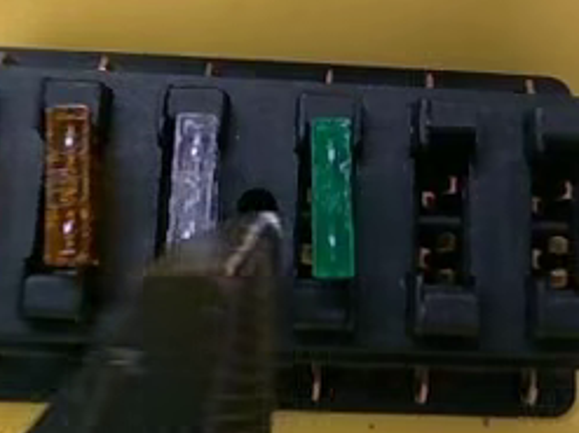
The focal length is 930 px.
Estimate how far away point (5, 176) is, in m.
0.115
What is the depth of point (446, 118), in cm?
11.6
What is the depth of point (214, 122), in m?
0.114
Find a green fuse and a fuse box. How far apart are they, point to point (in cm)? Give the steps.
Green fuse: at (334, 246), depth ≈ 11.2 cm
Fuse box: at (439, 197), depth ≈ 12.0 cm
Gap in the image plane ≈ 1.4 cm
Depth gap = 12.0 − 11.2 = 0.8 cm
Straight-line distance = √(gap in the image plane² + depth gap²) = √(1.4² + 0.8²) = 1.6 cm
